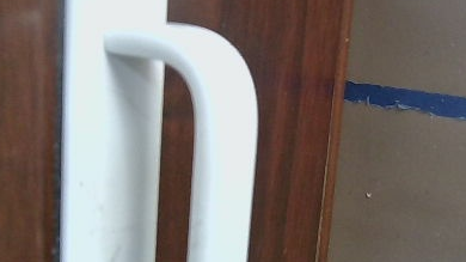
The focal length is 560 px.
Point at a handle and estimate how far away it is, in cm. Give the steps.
Position in the image: (120, 36)
Endpoints: (62, 160), (253, 163)
Size in pixels = √((253 - 62)² + (163 - 160)²) = 191 px
True size ≈ 4.1 cm
Distance = focal length · true size / size in pixels = 560 · 4.1 / 191 = 12.0 cm
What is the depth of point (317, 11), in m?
0.223
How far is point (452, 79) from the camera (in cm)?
24.1
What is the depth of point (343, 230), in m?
0.274
